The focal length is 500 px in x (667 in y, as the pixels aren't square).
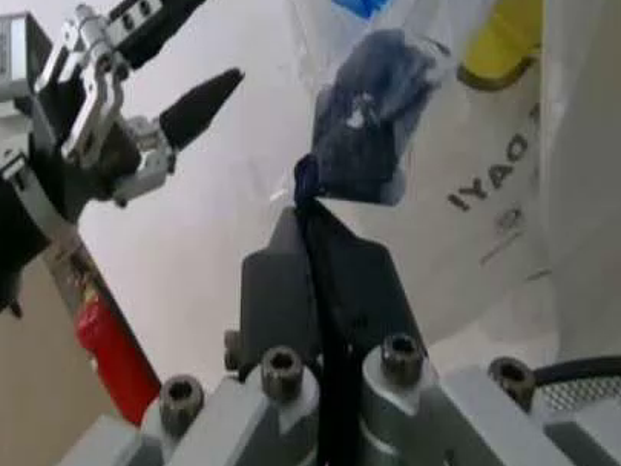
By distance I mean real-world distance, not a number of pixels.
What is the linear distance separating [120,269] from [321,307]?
0.784 metres

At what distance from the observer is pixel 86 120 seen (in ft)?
0.776

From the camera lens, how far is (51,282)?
1963mm

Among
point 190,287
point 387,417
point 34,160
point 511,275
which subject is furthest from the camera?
point 190,287

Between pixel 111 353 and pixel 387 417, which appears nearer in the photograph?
pixel 387 417

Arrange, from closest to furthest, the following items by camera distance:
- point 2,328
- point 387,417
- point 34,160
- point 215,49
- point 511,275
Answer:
point 387,417, point 34,160, point 511,275, point 215,49, point 2,328

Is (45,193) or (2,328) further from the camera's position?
(2,328)

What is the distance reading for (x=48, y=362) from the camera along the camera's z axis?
1896 millimetres

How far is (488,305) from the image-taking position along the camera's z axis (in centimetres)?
43.2

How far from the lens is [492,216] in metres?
0.398

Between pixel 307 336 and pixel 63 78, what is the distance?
20.6 centimetres

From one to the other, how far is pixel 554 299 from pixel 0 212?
1.244 feet

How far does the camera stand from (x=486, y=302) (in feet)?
1.414

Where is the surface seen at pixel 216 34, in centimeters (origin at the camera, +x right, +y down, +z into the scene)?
(-10.5, -16.4, 54.0)

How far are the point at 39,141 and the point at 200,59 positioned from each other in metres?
0.338

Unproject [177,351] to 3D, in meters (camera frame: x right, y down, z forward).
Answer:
(-0.227, 0.150, 0.819)

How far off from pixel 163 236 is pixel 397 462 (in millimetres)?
676

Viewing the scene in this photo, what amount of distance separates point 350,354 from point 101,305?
35.41 inches

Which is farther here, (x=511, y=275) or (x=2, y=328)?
(x=2, y=328)

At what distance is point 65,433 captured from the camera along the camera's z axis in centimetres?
186.4

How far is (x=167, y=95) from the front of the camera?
0.612 m

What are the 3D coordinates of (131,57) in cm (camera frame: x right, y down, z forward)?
(-9.2, -6.7, 24.5)

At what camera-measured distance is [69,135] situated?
24.1 cm
